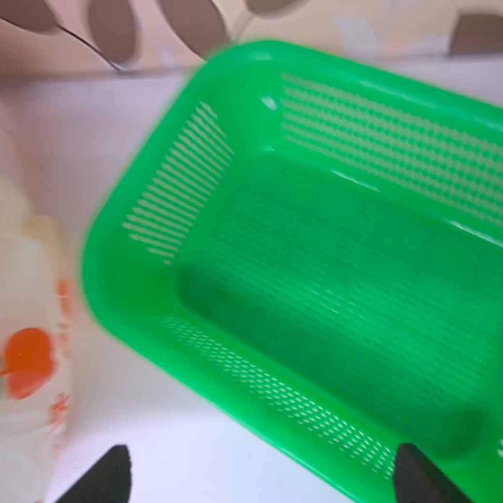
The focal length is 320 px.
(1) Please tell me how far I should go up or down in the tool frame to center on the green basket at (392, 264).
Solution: Down: 3.6 centimetres
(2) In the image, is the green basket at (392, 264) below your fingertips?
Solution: Nope
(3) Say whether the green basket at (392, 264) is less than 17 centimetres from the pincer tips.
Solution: Nope
